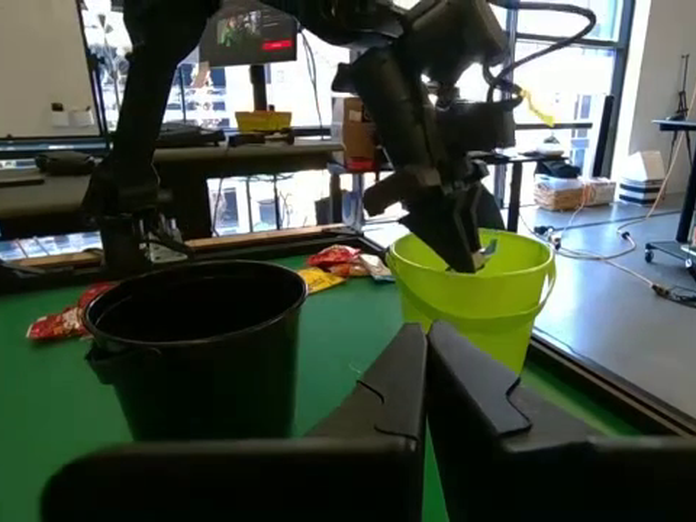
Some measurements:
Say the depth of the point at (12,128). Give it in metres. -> 2.668 metres
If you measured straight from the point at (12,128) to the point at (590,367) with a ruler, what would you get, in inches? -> 124.0 inches
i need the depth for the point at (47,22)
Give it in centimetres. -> 258.4 centimetres
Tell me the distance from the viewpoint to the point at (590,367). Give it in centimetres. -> 40.3 centimetres
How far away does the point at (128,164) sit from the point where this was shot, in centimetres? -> 63.1 centimetres
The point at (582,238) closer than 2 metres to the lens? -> no
